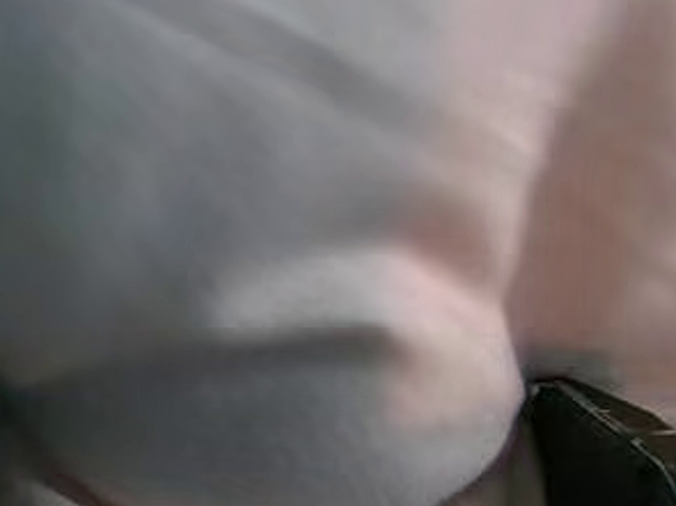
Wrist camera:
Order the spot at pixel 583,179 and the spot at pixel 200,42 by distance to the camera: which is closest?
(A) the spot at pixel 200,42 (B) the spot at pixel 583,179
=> (A) the spot at pixel 200,42
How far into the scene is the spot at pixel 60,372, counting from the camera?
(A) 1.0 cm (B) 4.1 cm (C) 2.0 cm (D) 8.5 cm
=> (D) 8.5 cm
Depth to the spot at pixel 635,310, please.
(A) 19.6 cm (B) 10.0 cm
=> (B) 10.0 cm
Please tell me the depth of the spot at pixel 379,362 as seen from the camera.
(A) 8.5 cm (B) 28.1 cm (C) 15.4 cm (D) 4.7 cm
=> (A) 8.5 cm
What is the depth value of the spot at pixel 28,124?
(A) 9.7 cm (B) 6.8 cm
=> (B) 6.8 cm
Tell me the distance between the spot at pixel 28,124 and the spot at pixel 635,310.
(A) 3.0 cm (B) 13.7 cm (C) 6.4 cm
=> (C) 6.4 cm
